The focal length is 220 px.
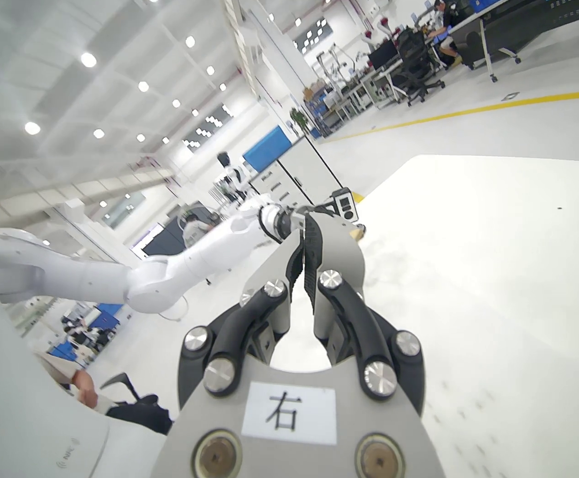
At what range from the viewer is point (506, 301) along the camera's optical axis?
0.225 meters

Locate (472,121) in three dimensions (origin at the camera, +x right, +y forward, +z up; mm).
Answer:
(1791, 1915, 1137)

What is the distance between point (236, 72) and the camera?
5762mm

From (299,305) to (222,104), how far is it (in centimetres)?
703.4

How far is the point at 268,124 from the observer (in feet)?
20.081

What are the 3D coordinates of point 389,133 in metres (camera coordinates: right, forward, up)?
(1.644, 3.348, 1.718)

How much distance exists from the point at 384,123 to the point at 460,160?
4.311 m

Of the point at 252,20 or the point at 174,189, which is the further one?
the point at 174,189

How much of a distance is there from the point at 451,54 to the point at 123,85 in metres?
6.275

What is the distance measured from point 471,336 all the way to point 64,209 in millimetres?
6399

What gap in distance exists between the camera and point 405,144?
2.634m

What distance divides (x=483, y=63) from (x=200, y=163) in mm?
6336

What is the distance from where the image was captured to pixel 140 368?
307.1 cm

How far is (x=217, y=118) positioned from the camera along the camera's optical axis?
6.012 metres

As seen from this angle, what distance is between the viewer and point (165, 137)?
19.364 ft

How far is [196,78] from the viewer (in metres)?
5.015

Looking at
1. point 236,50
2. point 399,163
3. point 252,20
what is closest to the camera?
point 399,163

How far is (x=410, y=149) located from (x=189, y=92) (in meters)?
5.660

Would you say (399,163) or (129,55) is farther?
(129,55)

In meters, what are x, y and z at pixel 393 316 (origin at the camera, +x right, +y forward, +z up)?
(0.153, 0.316, -0.113)

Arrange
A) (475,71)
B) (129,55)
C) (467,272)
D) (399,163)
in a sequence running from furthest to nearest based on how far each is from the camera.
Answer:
1. (129,55)
2. (475,71)
3. (399,163)
4. (467,272)

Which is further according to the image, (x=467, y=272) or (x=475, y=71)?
(x=475, y=71)

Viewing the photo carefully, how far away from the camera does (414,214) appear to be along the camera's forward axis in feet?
1.436
